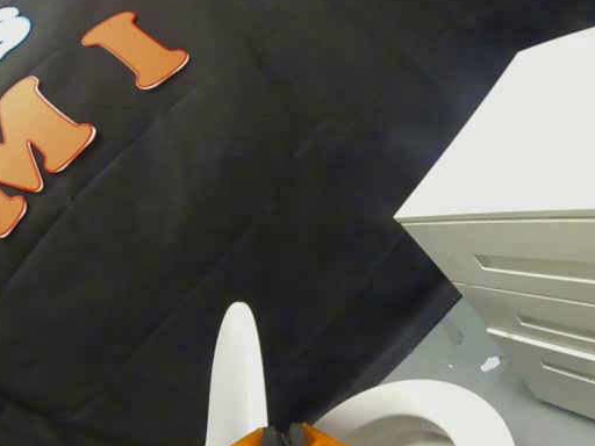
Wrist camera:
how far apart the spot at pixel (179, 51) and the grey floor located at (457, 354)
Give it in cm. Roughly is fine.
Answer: 128 cm.
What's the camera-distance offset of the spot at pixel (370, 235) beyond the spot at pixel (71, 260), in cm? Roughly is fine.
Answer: 28 cm.
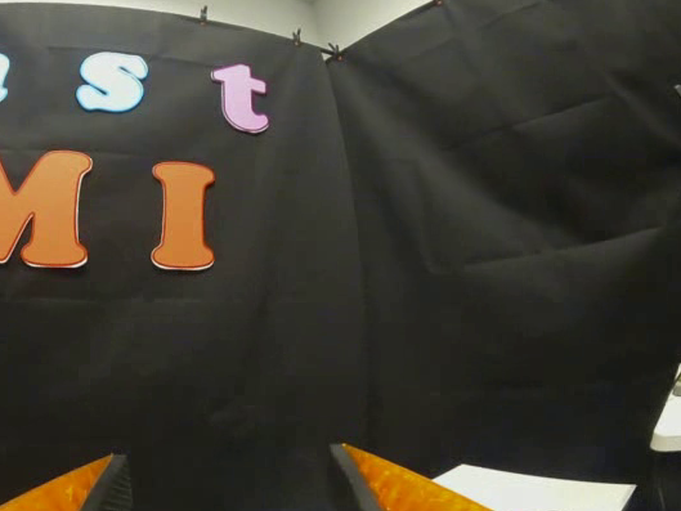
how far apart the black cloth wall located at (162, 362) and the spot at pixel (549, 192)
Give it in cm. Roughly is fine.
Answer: 110 cm.
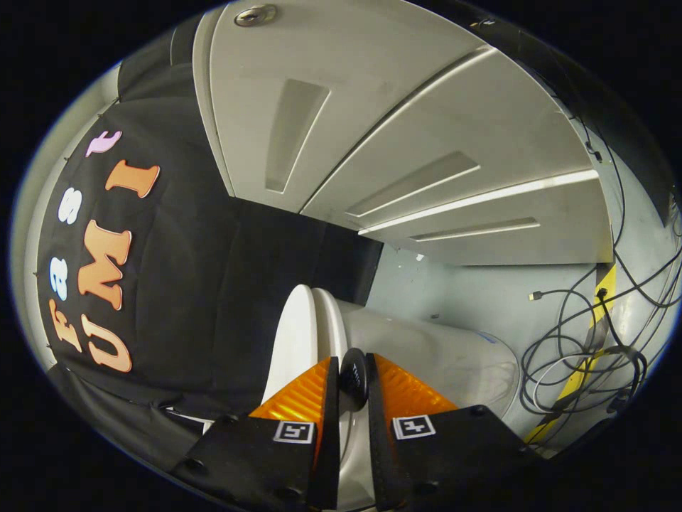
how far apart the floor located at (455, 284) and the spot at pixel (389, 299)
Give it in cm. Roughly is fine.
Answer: 35 cm.
